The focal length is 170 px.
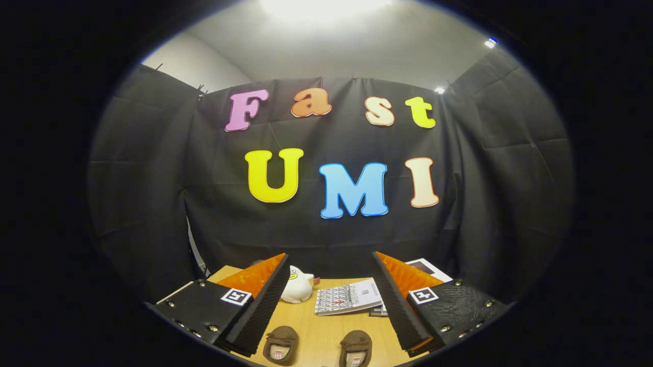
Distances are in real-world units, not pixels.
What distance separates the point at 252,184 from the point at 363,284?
29.36 inches

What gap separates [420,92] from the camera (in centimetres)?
80.6

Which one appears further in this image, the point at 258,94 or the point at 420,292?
the point at 258,94

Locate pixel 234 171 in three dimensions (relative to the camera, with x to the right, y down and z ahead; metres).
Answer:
(-0.529, -0.121, 0.805)

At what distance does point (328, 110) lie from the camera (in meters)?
0.80

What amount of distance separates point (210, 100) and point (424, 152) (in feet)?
4.84

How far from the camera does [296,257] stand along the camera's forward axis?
79.3cm

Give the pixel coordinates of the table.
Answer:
(327, 326)

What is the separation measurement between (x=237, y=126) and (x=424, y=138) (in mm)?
1075

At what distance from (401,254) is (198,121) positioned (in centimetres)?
163.0

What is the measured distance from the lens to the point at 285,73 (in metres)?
1.40

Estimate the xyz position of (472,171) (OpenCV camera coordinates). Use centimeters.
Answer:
(76.8, -11.7, 66.6)

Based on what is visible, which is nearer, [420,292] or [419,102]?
[420,292]

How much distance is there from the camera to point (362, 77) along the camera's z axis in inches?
34.11

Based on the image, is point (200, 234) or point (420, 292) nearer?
point (420, 292)

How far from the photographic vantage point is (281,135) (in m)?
0.80

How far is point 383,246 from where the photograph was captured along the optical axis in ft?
2.57

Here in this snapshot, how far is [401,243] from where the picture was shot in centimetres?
78.3
